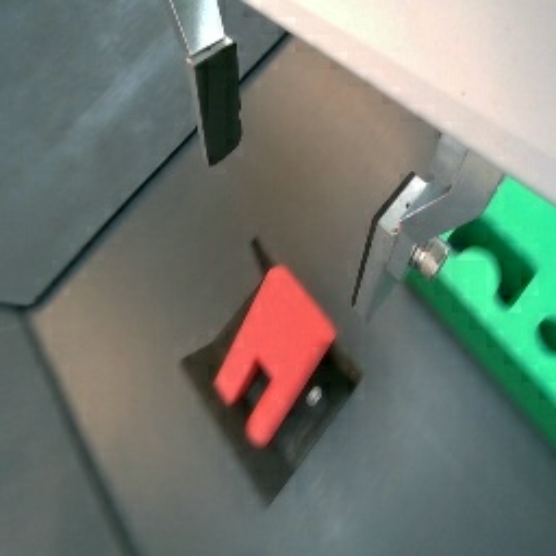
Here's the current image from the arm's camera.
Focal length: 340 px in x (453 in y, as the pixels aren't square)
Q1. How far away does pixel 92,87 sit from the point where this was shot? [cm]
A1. The scene depth at pixel 92,87 is 36.1 centimetres.

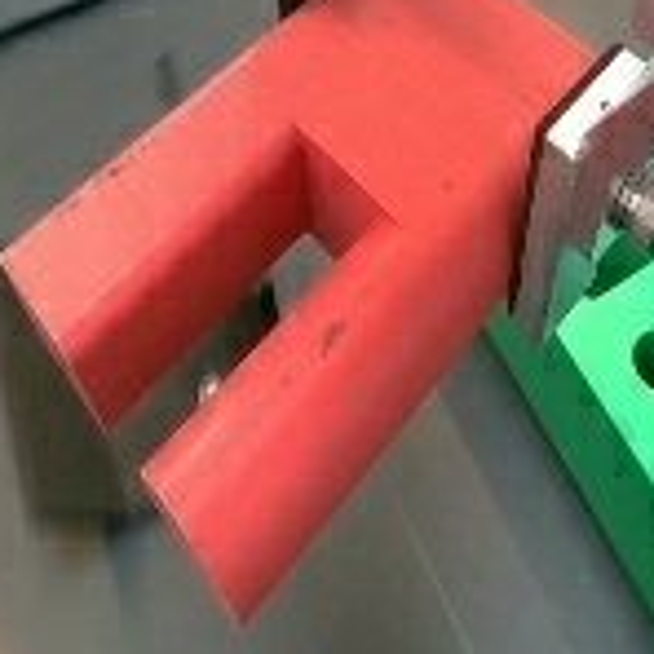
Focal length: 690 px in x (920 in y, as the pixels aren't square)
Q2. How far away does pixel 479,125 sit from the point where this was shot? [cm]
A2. The scene depth at pixel 479,125 is 12.6 centimetres.

